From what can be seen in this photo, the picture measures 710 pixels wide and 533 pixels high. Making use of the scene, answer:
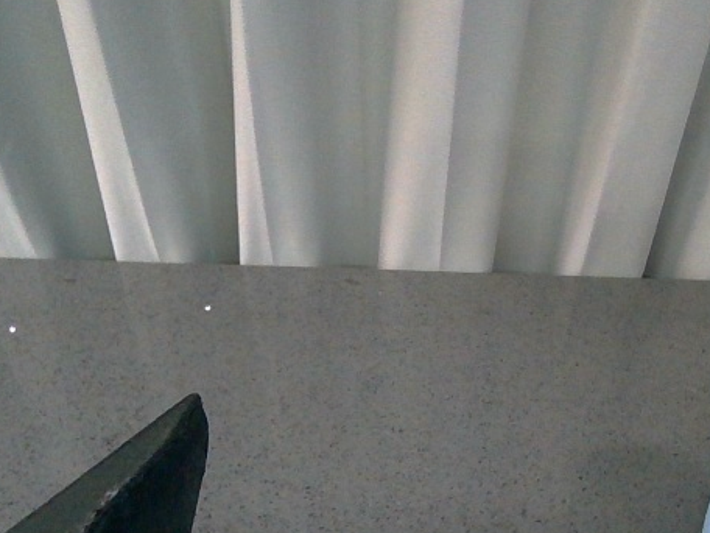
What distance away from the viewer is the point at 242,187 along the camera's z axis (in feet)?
2.017

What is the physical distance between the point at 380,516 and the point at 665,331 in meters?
0.338

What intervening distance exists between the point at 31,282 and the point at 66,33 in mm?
249

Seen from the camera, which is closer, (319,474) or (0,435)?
(319,474)

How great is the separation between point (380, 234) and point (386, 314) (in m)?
0.103

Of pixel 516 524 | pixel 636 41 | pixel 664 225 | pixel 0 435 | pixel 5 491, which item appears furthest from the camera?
pixel 664 225

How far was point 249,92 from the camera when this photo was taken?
1.816 feet

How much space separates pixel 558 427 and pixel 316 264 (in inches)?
12.38

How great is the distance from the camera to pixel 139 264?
0.678m

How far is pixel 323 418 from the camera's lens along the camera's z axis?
472 mm

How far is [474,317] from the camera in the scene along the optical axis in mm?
586

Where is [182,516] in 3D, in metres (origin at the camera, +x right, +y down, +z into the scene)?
(-0.025, 0.036, 0.091)

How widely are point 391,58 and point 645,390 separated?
36.2cm

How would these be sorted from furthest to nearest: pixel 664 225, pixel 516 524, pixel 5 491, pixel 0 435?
pixel 664 225 > pixel 0 435 > pixel 5 491 > pixel 516 524

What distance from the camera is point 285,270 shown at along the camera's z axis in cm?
66.6

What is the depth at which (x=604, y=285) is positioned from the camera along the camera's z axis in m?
0.634

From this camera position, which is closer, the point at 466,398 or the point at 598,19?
the point at 466,398

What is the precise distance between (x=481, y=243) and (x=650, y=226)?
0.172 m

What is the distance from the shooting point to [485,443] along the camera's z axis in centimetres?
44.5

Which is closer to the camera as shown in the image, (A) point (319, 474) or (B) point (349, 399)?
(A) point (319, 474)

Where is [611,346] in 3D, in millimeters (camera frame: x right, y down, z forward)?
(232, 72, 544)

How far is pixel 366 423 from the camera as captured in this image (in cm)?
46.6

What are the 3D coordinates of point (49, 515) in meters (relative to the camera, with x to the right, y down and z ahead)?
(-0.035, 0.028, 0.073)
